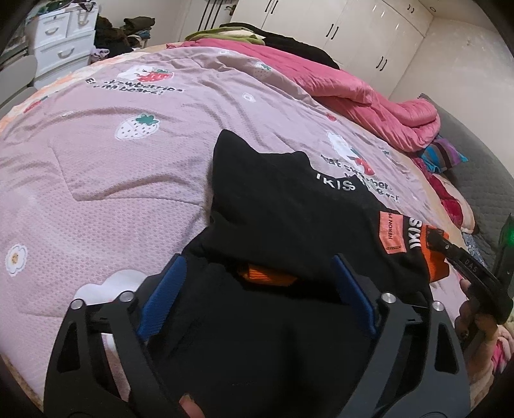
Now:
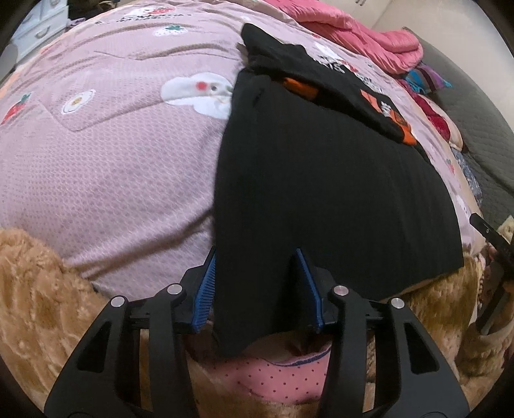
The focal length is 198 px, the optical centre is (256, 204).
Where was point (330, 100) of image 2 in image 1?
[310, 291]
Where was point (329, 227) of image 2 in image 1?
out of view
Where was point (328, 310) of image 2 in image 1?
on the gripper
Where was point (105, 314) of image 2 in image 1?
on the gripper
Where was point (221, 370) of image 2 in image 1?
out of view
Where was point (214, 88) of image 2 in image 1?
hidden
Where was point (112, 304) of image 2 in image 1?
on the gripper
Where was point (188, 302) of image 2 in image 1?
on the gripper
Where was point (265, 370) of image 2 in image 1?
out of view
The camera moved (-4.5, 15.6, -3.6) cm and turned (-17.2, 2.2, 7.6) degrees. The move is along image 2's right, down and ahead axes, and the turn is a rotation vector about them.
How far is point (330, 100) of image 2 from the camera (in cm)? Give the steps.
Match in image 1: (310, 291)
Lens distortion: too large to triangulate
Depth by eye ≈ 22.1 cm
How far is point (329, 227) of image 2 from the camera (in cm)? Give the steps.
Match in image 1: out of view, so can't triangulate
Depth by eye ≈ 12.9 cm
